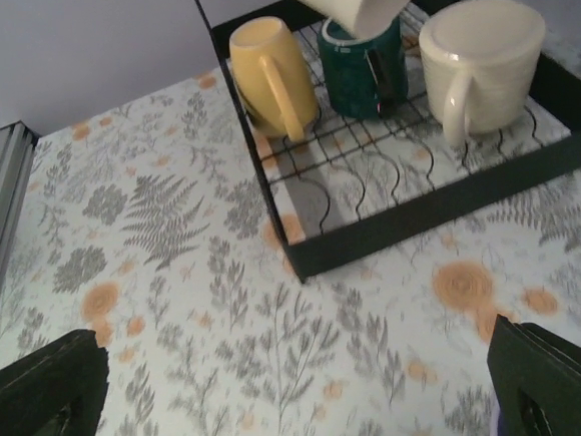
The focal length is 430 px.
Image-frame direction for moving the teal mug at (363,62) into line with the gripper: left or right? left
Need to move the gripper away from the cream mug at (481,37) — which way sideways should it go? left
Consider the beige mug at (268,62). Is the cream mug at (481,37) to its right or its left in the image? right
